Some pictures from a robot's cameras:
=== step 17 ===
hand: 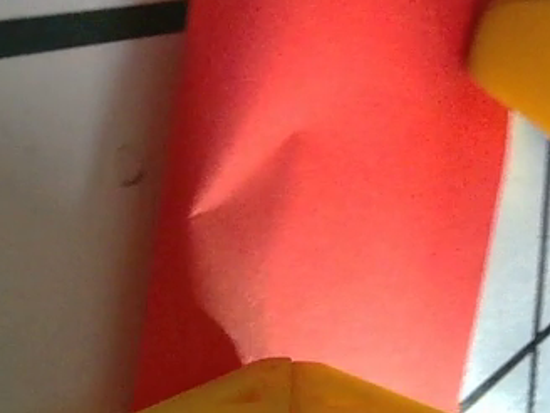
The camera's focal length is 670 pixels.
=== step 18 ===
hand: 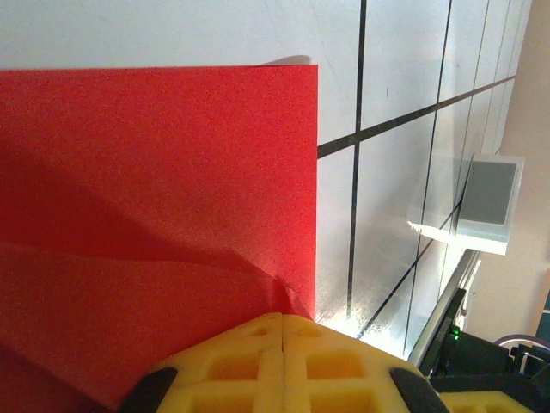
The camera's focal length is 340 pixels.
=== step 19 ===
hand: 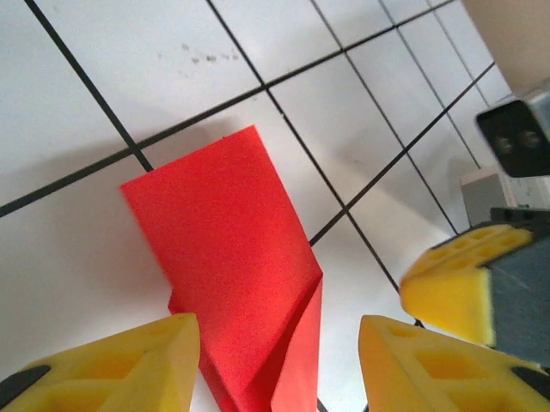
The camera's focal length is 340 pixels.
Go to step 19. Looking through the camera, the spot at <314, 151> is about 0.236 m away.
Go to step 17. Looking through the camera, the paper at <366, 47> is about 0.105 m away.
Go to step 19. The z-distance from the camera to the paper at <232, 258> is 0.156 m.
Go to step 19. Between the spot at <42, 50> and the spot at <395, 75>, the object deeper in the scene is the spot at <395, 75>.
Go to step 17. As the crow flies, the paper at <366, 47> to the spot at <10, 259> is 0.062 m.
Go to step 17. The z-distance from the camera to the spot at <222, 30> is 0.085 m.
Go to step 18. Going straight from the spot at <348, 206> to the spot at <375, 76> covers 0.047 m.
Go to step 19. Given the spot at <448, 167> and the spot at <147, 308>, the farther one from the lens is the spot at <448, 167>.
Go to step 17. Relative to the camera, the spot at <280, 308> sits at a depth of 0.105 m.
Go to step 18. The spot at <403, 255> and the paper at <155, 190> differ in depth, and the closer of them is the paper at <155, 190>.
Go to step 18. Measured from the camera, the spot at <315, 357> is 0.071 m away.
